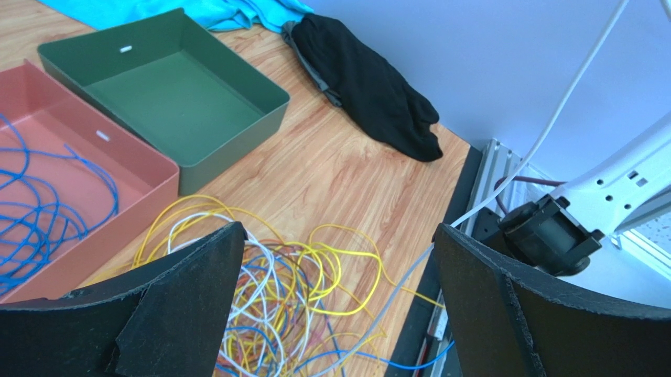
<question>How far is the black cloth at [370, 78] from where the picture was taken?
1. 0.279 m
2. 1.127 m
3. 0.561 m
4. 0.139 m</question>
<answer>3. 0.561 m</answer>
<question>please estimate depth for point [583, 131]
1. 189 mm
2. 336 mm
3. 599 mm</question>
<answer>3. 599 mm</answer>
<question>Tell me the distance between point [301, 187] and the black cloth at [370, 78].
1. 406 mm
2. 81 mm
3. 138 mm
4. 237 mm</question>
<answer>4. 237 mm</answer>
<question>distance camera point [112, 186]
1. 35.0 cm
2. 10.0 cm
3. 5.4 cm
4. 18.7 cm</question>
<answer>1. 35.0 cm</answer>
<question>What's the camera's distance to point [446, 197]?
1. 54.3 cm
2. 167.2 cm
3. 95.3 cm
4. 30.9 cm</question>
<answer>1. 54.3 cm</answer>
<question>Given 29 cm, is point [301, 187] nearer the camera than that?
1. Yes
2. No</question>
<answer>2. No</answer>
